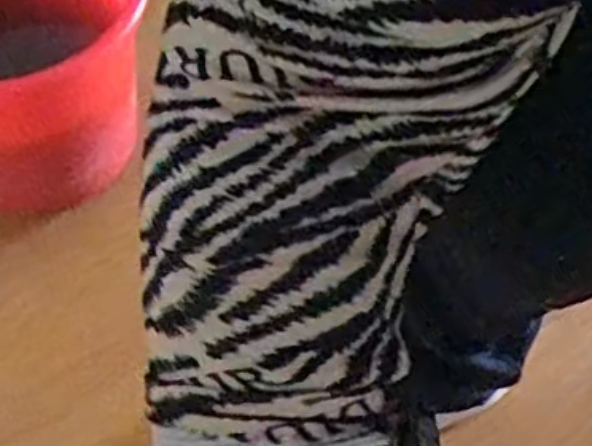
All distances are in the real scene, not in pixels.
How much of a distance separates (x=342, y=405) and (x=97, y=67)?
15.62 inches

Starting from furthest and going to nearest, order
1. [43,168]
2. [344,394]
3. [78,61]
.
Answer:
[43,168] > [78,61] > [344,394]

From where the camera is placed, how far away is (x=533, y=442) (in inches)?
26.17

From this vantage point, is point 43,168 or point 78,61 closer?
point 78,61

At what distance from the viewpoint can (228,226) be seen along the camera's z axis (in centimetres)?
27.9

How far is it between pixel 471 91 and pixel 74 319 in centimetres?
49.9

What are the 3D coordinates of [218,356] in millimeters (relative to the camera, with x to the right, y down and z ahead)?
(-24, 42, 288)

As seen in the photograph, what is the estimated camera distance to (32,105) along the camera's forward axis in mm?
623

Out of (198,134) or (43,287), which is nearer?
(198,134)

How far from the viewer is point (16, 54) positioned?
2.739ft

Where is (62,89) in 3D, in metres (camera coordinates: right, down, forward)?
(-0.160, -0.092, 0.623)

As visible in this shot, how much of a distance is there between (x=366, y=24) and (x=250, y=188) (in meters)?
0.06

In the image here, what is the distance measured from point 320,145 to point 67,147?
1.443 ft

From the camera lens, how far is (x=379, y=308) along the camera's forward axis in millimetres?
306

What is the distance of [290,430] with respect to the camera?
29.2cm

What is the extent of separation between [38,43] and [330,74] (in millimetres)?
637

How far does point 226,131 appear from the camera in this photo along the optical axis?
0.27 m

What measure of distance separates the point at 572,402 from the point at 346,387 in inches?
17.07

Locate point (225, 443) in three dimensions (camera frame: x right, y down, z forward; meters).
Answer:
(-0.023, 0.071, 0.292)

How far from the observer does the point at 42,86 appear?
0.61 meters

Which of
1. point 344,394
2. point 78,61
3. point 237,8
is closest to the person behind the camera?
point 237,8

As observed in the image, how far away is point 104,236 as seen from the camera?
73.0 centimetres
